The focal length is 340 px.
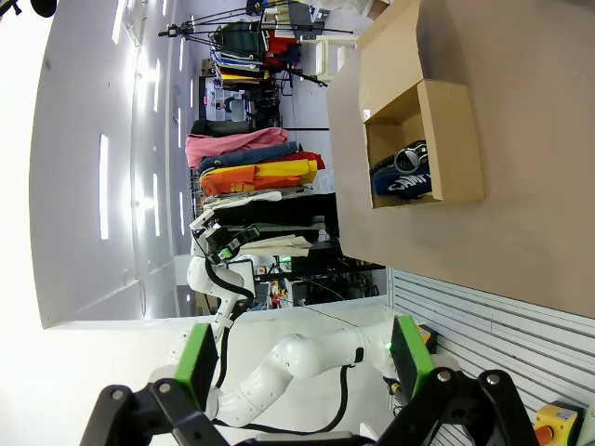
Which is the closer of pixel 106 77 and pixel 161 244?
pixel 106 77

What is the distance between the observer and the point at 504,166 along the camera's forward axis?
1.312 ft

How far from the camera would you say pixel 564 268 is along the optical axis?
1.003 ft

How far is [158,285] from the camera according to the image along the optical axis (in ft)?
16.06

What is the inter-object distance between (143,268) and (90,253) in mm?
1681

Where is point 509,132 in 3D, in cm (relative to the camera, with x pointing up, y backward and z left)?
(13.0, -37.8, -28.4)

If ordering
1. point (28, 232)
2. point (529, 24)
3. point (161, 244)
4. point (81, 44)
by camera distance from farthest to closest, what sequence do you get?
1. point (161, 244)
2. point (81, 44)
3. point (28, 232)
4. point (529, 24)

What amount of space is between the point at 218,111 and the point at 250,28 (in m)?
3.21

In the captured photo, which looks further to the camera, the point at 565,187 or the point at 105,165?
the point at 105,165

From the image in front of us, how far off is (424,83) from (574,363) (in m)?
0.51

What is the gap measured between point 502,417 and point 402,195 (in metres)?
0.55

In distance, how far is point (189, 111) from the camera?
6787mm

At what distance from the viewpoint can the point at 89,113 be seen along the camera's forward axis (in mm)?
2614

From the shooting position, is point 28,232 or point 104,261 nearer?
point 28,232

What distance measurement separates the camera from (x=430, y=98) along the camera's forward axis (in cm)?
42.9

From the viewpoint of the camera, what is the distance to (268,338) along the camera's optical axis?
6.279 ft

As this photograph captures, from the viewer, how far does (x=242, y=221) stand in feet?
6.80

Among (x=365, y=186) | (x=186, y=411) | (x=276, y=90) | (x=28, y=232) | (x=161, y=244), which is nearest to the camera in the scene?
(x=186, y=411)

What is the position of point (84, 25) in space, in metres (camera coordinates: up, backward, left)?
(1.837, -2.181, 1.937)

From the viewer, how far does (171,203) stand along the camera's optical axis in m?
6.16

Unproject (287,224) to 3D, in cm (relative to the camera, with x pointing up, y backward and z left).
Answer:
(3.1, -213.1, 7.1)

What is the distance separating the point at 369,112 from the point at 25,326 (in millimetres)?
2359

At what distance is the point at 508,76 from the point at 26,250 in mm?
2409
